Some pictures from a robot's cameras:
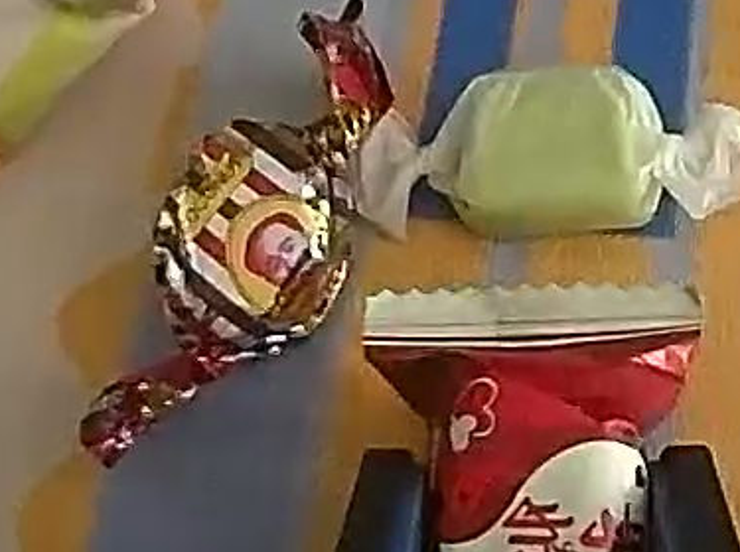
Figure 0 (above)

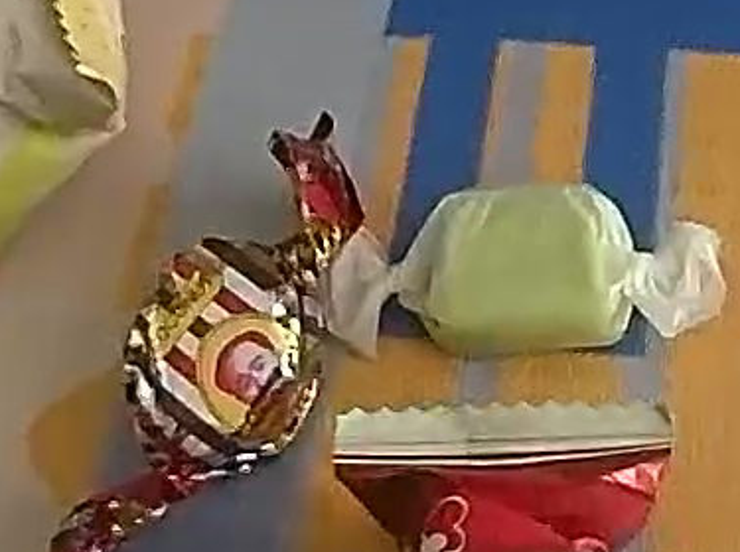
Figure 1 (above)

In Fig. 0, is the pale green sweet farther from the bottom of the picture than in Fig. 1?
yes

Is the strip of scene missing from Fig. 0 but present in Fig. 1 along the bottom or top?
top

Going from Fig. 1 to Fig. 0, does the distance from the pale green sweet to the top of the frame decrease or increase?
decrease

